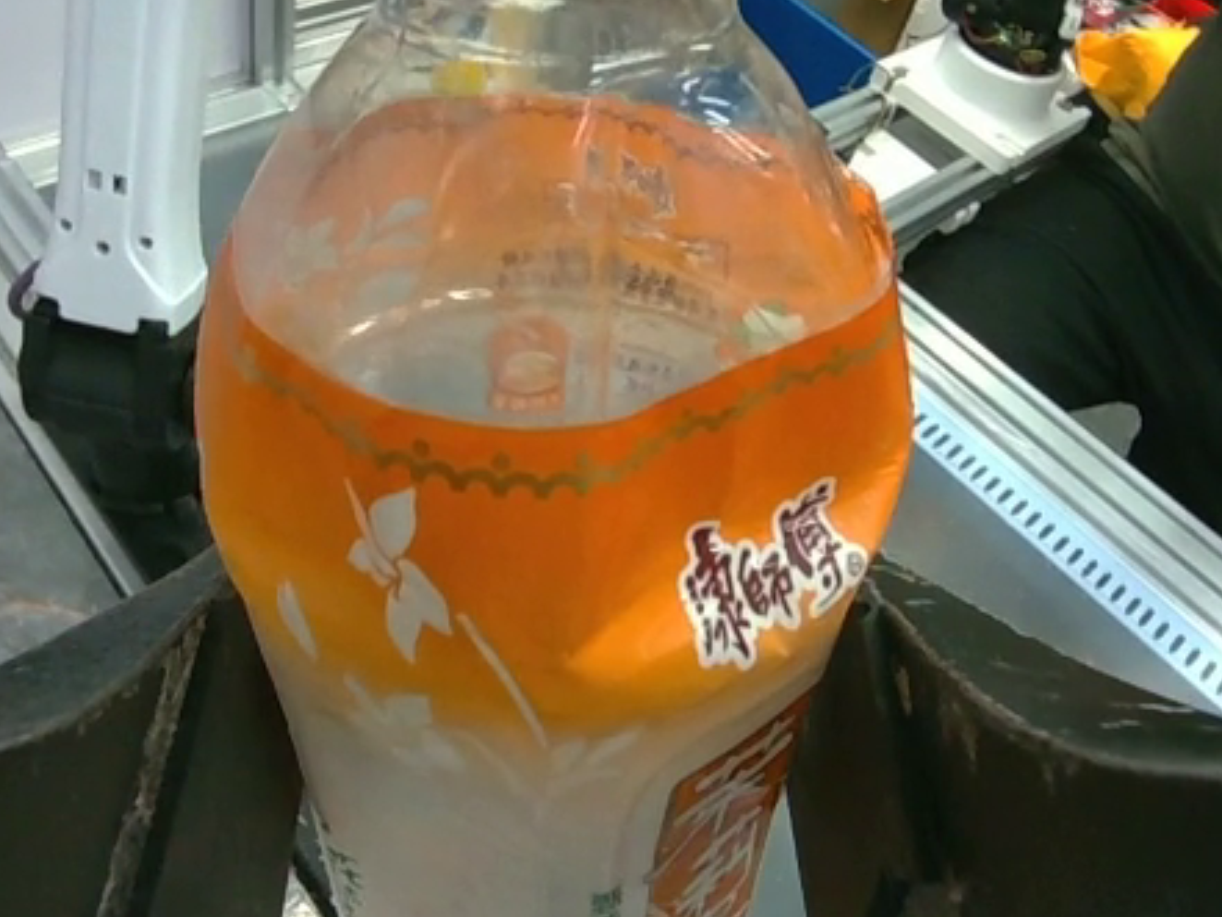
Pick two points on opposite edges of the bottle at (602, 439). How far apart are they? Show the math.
True span: about 6.5 cm
Edge pixels: (214, 534), (907, 366)
Span in pixels = sqrt((907 - 214)^2 + (534 - 366)^2) = 713 px
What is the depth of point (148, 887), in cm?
9.4
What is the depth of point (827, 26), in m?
1.723
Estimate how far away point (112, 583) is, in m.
0.115
